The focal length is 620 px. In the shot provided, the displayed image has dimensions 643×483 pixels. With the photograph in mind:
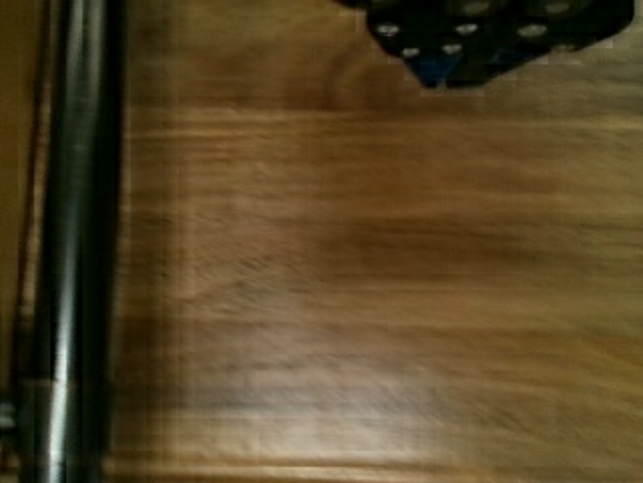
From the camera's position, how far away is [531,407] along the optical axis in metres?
0.231

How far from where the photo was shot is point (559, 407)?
0.231 meters

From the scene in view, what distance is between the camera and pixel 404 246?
0.806 feet

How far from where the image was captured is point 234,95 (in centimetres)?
26.2

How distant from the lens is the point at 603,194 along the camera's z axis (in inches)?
9.72

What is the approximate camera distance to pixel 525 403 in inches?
9.10

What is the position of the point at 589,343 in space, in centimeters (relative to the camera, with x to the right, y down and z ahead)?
(10.1, 3.8, 23.5)

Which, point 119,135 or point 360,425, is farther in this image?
point 360,425

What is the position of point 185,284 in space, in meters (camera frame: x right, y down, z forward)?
(-0.054, 0.017, 0.246)

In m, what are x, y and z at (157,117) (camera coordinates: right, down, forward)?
(-0.069, -0.052, 0.261)

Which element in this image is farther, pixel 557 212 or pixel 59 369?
pixel 557 212

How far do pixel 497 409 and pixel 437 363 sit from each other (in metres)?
0.027

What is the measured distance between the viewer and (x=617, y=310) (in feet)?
0.778

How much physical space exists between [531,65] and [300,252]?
125 mm

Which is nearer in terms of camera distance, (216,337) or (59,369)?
(59,369)

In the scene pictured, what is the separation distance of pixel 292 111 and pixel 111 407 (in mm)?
140

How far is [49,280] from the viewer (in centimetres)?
17.7

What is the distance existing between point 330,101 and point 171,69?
0.070 metres

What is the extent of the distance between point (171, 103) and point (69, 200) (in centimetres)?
9.4

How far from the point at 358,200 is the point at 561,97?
0.311 feet

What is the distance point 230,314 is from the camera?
0.798ft
